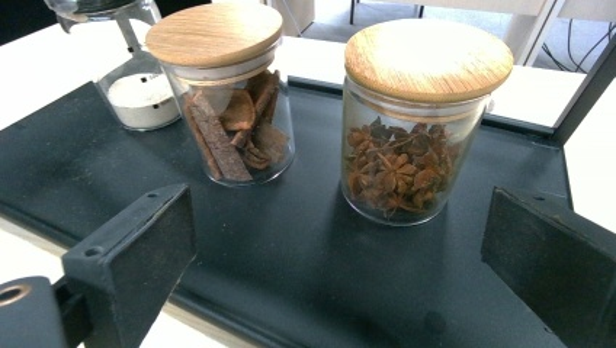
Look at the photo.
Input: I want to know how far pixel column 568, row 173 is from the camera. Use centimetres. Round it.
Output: 21 centimeters.
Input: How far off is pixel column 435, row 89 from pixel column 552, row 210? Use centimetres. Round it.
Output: 6 centimeters.
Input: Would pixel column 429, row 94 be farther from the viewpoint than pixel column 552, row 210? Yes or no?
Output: Yes.
